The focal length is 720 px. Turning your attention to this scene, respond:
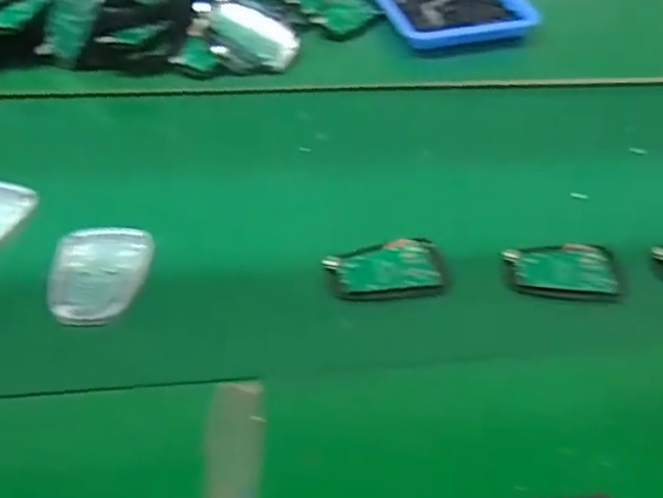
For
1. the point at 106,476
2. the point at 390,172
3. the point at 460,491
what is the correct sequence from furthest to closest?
the point at 390,172
the point at 460,491
the point at 106,476

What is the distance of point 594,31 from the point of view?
1065 mm

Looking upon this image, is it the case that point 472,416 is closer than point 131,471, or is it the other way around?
point 131,471

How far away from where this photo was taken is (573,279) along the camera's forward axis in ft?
1.920

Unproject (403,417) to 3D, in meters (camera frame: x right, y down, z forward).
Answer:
(0.075, 0.172, 0.713)

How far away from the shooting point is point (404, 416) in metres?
0.713

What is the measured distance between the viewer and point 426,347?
2.365ft

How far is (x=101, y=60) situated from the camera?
850 millimetres

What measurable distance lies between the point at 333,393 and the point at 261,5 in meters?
0.477

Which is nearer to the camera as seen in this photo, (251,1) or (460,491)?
(460,491)

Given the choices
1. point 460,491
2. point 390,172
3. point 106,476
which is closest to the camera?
point 106,476

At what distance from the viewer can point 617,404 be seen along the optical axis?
679mm

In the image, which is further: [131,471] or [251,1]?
[251,1]

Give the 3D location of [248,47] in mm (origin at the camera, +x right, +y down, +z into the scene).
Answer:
(-88, -224, 850)

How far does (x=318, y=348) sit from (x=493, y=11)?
1.664 feet

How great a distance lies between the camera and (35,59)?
85.0 cm

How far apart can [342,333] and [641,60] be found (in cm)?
66.7

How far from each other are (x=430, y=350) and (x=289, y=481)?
0.618 feet

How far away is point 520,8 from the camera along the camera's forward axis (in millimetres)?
933

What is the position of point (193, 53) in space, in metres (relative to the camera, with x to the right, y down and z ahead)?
(-0.149, -0.215, 0.848)

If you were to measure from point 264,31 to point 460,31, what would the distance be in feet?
0.782

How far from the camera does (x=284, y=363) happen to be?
2.256 feet

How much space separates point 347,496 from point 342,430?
6.4 centimetres
